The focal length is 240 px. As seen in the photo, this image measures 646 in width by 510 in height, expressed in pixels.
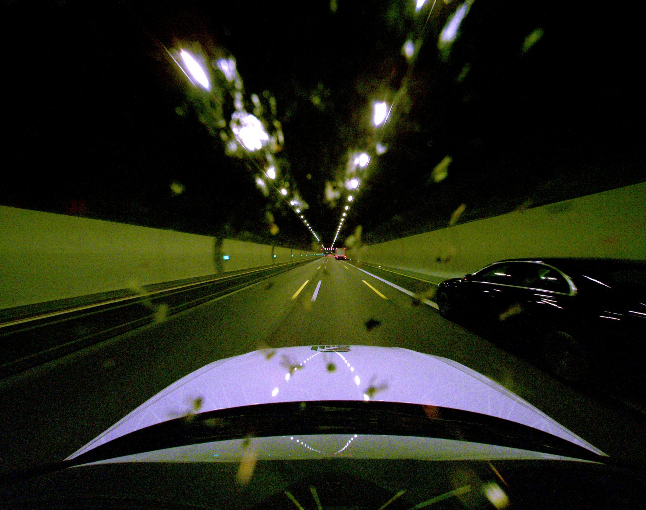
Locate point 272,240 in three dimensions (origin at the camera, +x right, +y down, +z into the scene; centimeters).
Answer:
(-868, -206, 3822)

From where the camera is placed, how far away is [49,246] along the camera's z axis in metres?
8.32

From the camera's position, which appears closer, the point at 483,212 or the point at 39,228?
the point at 39,228

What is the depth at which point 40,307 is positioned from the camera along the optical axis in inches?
284

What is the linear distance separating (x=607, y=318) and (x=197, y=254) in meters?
19.5

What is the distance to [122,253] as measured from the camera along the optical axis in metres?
11.3

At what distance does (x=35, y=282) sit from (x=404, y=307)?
11.7 m

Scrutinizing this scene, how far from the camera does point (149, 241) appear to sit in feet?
42.1

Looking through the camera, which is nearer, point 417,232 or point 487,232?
point 487,232

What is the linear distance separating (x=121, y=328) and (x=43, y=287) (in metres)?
6.11

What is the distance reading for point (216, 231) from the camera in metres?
19.8

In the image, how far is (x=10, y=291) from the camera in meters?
7.21

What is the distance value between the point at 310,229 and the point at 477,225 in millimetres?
46233

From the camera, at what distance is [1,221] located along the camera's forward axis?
23.1 ft

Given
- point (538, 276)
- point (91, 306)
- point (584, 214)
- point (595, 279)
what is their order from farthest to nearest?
1. point (91, 306)
2. point (584, 214)
3. point (538, 276)
4. point (595, 279)

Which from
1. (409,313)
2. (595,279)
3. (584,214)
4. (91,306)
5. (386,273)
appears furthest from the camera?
(386,273)

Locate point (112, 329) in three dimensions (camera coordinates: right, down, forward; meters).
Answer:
(-4.17, 1.45, 4.68)

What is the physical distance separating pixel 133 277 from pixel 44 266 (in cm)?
362

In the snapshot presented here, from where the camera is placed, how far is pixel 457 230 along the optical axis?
13242 mm

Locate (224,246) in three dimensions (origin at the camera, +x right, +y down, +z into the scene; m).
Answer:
(-9.41, -0.66, 22.07)

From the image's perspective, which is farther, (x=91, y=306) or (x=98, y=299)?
(x=98, y=299)

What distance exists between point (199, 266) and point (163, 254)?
3.83 m

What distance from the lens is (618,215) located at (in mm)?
5930
